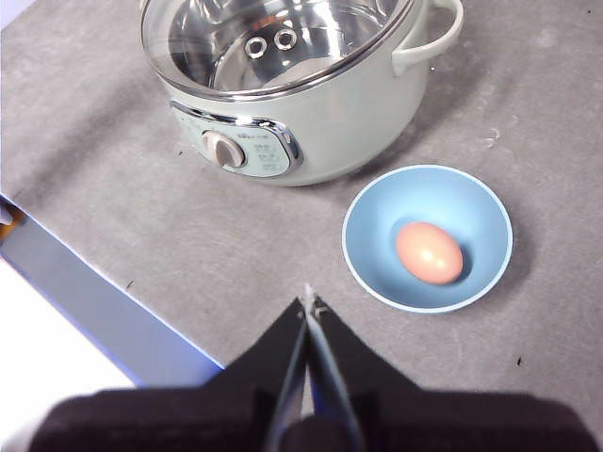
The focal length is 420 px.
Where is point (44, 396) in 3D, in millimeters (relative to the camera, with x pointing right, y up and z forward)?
(-245, -160, 394)

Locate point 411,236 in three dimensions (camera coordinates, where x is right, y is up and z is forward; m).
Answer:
(0.081, -0.010, 0.335)

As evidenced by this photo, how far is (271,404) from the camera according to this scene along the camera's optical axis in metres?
0.071

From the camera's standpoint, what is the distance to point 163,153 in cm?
49.0

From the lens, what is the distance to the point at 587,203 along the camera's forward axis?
1.159 feet

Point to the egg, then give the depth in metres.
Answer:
[430,252], 0.324 metres

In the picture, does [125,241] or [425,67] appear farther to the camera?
[125,241]

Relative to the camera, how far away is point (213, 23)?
1.402ft

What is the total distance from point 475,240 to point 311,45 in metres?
0.283

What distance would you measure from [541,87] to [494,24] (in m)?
0.102

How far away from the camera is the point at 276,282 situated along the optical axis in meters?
0.383

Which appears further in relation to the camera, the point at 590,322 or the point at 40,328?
the point at 40,328

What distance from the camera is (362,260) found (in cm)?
33.8

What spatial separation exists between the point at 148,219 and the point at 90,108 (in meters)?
0.214

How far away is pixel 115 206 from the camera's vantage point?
467mm

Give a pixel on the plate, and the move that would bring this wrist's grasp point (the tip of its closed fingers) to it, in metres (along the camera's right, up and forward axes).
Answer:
(376, 202), offset (0.056, 0.044, 0.218)

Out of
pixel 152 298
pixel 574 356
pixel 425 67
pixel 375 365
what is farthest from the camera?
pixel 152 298

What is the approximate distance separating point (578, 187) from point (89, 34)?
2.203ft

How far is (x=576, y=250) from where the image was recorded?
33.8 cm
